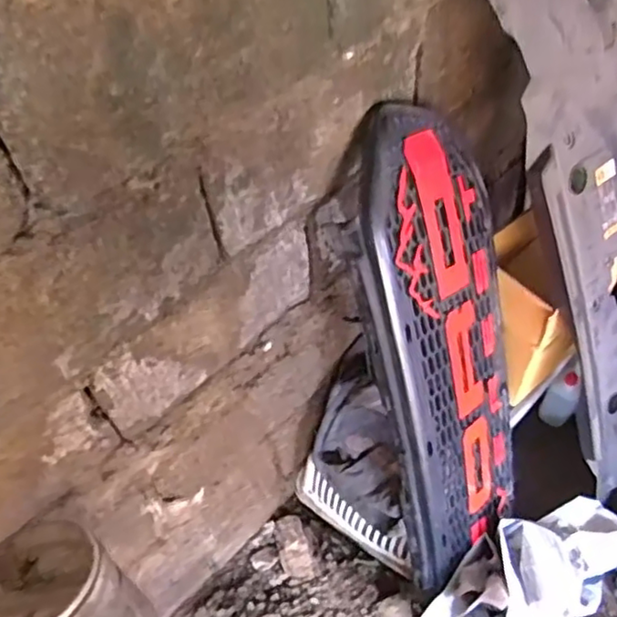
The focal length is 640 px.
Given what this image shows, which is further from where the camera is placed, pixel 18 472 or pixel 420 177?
pixel 420 177

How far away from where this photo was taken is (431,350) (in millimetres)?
1047

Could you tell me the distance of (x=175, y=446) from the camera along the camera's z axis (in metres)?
1.07

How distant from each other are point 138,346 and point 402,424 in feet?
1.44

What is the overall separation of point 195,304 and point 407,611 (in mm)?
879

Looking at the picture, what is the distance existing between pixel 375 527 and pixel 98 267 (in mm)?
776

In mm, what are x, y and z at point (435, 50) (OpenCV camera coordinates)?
(205, -391, 1041)

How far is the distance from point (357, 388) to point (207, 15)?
741 mm

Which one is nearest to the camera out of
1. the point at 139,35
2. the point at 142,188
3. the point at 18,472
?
the point at 139,35

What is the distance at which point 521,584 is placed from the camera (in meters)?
1.15

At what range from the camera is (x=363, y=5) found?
2.834 ft

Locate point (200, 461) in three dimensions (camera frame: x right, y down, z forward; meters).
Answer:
(-0.185, 0.280, 1.155)

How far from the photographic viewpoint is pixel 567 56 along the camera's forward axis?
0.97 metres

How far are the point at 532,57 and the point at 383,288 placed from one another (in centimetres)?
37.8

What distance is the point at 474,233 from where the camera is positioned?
1.08 metres

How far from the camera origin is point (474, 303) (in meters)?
1.10

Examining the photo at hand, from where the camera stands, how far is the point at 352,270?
99.5cm

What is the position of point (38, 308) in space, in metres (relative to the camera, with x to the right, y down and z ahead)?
(-0.289, 0.008, 0.765)

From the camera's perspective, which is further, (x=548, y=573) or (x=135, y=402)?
(x=548, y=573)

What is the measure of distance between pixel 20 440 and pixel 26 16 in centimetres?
49.6

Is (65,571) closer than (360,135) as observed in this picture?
Yes

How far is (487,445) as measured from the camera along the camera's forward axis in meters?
1.20

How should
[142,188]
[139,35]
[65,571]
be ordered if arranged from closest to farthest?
[65,571] < [139,35] < [142,188]
